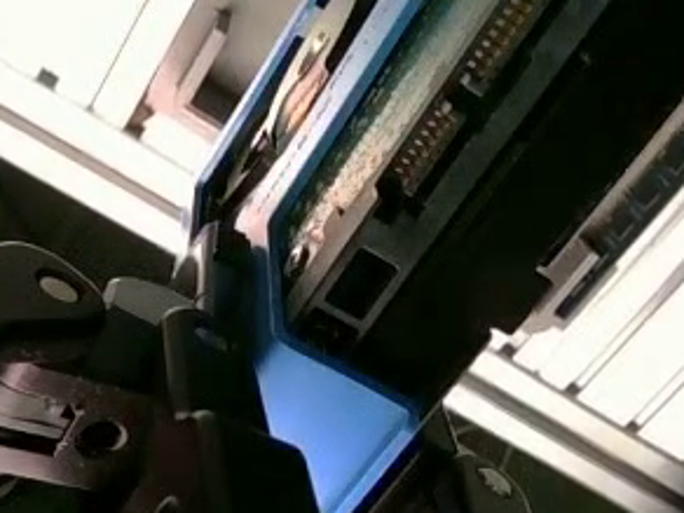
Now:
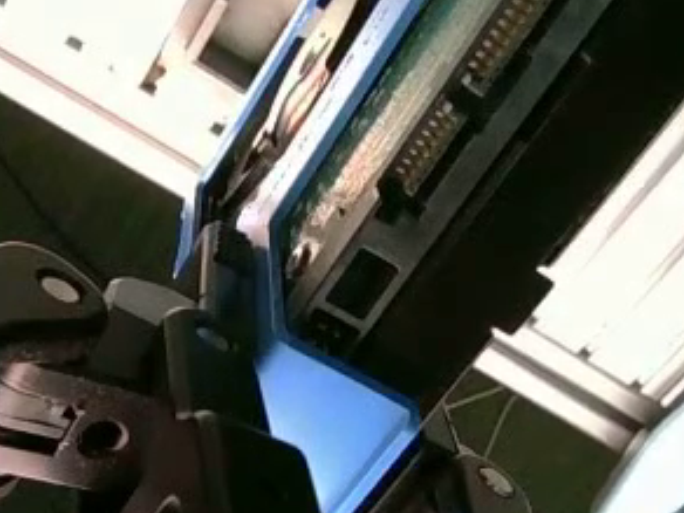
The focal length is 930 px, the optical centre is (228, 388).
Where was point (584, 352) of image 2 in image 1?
[631, 426]
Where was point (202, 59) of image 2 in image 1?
[196, 101]
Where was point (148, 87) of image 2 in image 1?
[134, 130]
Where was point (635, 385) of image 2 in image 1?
out of view
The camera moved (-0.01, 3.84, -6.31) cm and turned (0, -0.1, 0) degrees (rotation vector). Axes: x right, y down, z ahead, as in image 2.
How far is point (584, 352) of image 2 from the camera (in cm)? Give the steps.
In image 1: (631, 426)
Lens distortion: small
With the camera's turn undone = (631, 426) rotated by (0, 0.1, 0) degrees = (633, 426)
Parallax in y = 426 - 352 = 74 px
Pixels from centre = 426 - 388 = 38 px
Depth = (focal length * move down - pixels from centre * move ahead) / parallax = (930 * 3.84 - 38 * (-6.31)) / 74 = (3571.2 - (-239.78)) / 74 = 3810.98 / 74 = 51.5 cm
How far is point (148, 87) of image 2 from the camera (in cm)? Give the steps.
In image 1: (134, 130)
Lens distortion: small
With the camera's turn undone = (134, 130) rotated by (0, 0.1, 0) degrees = (136, 130)
Parallax in y = 130 - 87 = 43 px
Pixels from centre = 130 - 388 = -258 px
Depth = (focal length * move down - pixels from centre * move ahead) / parallax = (930 * 3.84 - (-258) * (-6.31)) / 43 = (3571.2 - 1627.98) / 43 = 1943.22 / 43 = 45.2 cm
